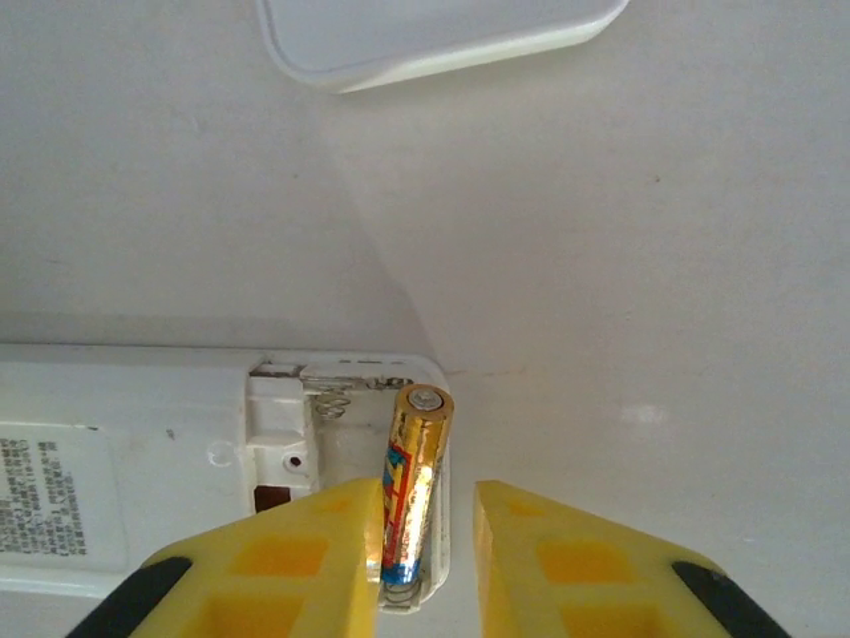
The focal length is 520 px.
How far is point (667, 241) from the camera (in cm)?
9.1
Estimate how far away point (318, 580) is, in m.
0.06
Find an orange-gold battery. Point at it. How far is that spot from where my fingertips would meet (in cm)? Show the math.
Where the fingertips would meet: at (429, 505), depth ≈ 9.4 cm
Orange-gold battery: at (423, 406), depth ≈ 9.2 cm
Forward = object depth − fingertip depth = 9.2 − 9.4 = -0.2 cm
Right of the fingertips ≈ -0.1 cm
Down from the fingertips ≈ -1.8 cm
Total distance = √(forward² + right² + down²) = √((-0.2)² + (-0.1)² + (-1.8)²) = 1.8 cm
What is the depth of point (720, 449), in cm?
9.9
